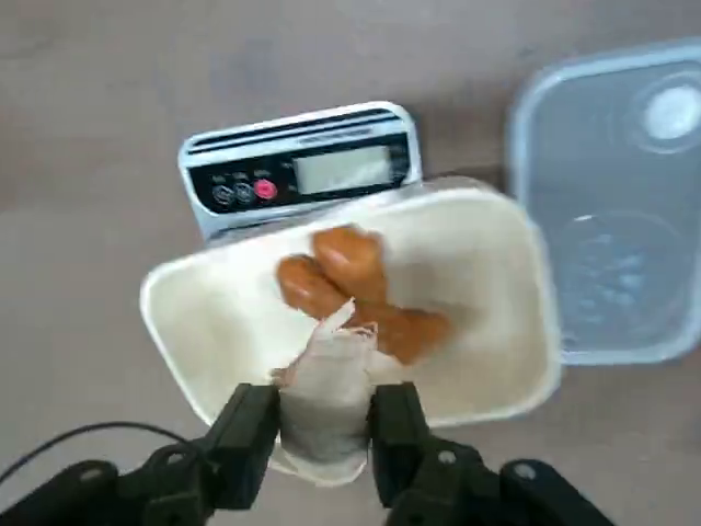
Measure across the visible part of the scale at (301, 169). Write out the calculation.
Real size ≈ 14.9 cm
Edge pixels: (186, 192), (416, 129)
Apparent size = √((416 - 186)² + (192 - 129)²) = 238 px
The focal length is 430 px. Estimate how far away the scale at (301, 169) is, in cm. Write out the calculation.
Depth = focal length · real size / apparent size = 430 · 14.9 / 238 = 26.9 cm
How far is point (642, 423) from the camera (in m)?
0.307
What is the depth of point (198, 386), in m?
0.240
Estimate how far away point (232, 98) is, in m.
0.258
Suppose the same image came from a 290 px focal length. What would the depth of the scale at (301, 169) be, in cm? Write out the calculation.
Depth = focal length · real size / apparent size = 290 · 14.9 / 238 = 18.2 cm
